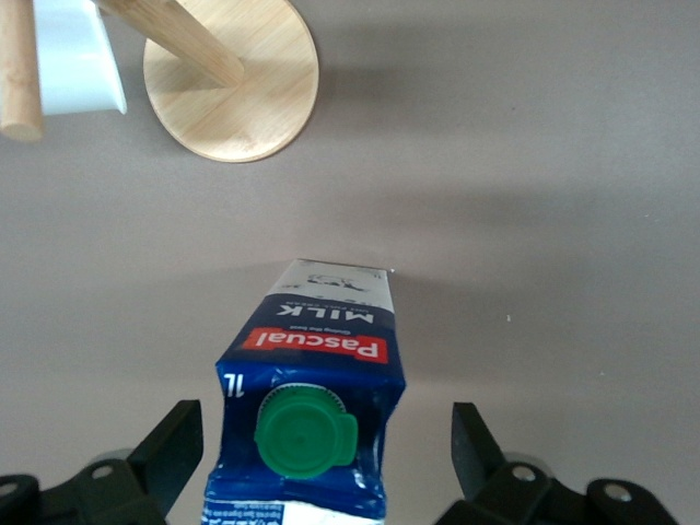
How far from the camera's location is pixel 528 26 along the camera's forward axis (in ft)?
0.98

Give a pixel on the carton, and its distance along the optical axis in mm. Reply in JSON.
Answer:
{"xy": [317, 350], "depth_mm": 168}

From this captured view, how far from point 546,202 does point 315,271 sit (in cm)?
18.6

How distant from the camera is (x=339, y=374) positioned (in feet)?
0.51

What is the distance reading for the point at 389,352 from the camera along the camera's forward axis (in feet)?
0.57

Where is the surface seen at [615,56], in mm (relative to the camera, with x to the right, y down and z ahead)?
(189, -152, 303)

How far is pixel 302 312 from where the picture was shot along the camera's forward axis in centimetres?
20.5

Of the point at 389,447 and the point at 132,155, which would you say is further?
the point at 389,447

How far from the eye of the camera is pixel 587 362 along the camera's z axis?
13.92 inches

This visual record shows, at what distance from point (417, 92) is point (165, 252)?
0.762 ft

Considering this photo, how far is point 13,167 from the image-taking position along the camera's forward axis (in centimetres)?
32.9

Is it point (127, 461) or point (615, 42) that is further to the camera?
point (615, 42)

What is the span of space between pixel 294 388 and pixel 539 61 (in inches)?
11.47

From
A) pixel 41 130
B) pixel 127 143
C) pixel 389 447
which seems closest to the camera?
pixel 41 130

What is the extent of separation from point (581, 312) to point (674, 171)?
127mm

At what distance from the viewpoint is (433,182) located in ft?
1.07

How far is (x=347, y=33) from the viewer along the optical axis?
0.30 m

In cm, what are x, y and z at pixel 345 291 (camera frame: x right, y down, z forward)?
(-0.5, 1.4, 24.9)
